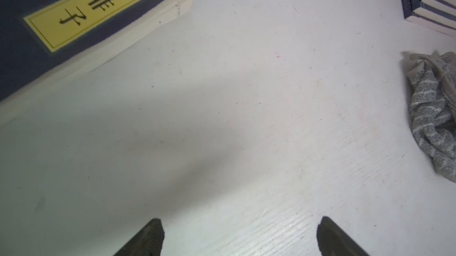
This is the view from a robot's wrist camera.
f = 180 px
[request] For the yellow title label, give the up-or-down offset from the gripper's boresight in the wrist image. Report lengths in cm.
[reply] 9.1 up
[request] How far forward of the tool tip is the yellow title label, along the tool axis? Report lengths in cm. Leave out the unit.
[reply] 7.7
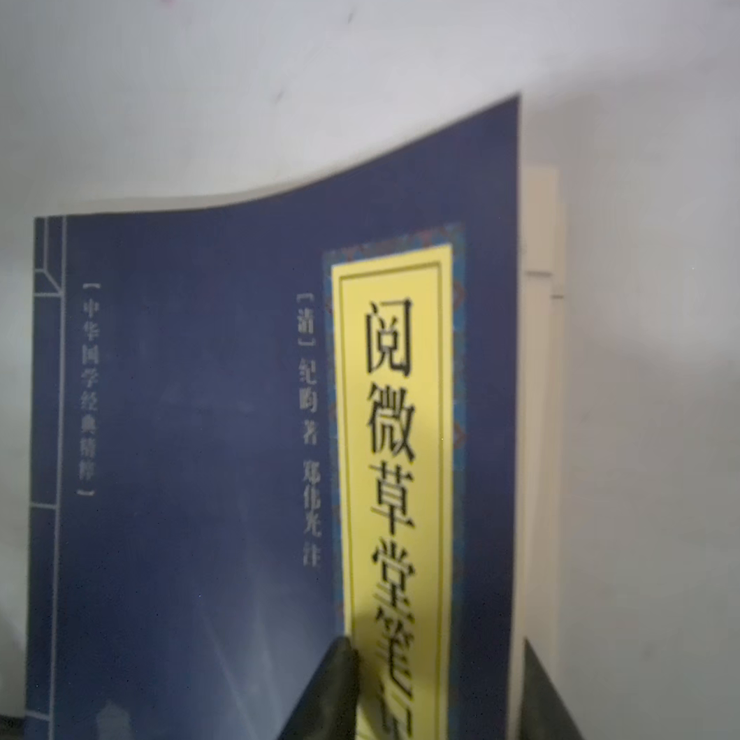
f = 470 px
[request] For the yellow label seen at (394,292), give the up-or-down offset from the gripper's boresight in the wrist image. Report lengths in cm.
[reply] 6.6 up
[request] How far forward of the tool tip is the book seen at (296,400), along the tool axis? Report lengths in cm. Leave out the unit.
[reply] 2.4
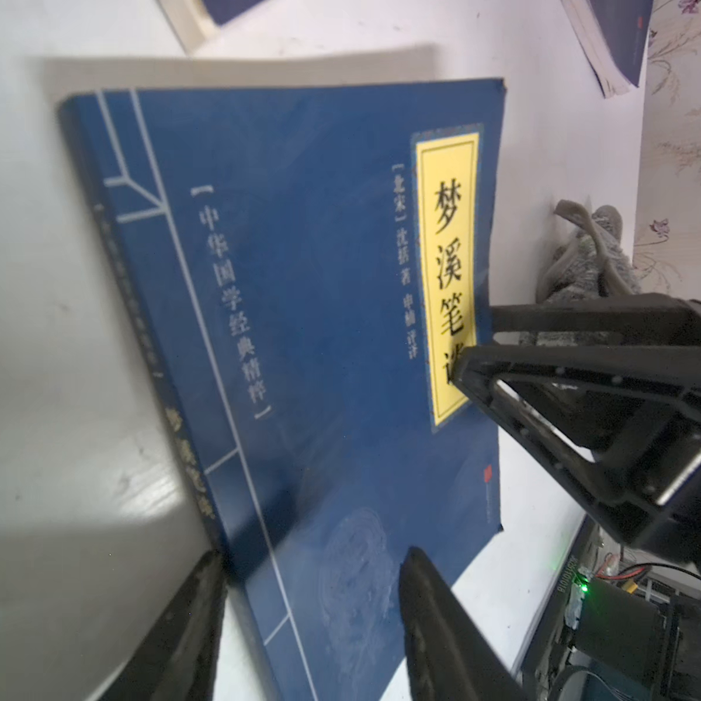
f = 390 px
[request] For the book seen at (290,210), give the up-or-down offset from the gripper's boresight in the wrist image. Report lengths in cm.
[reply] 7.3 up
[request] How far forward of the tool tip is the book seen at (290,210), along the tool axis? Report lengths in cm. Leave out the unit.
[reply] 3.3
